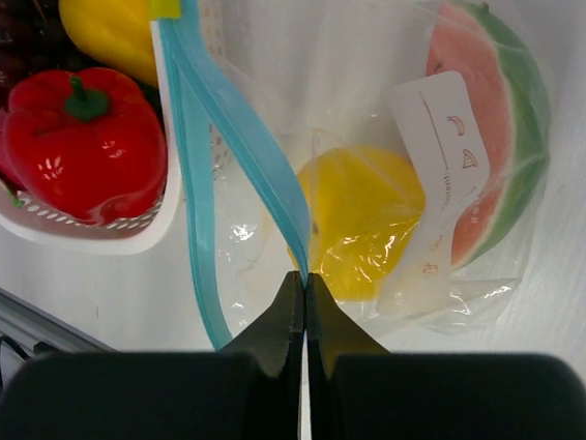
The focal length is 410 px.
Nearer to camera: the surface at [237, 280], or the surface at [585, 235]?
surface at [585, 235]
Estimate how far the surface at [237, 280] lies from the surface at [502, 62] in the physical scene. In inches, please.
9.7
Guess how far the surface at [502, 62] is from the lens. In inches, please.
7.9
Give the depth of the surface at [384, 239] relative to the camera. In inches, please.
7.9
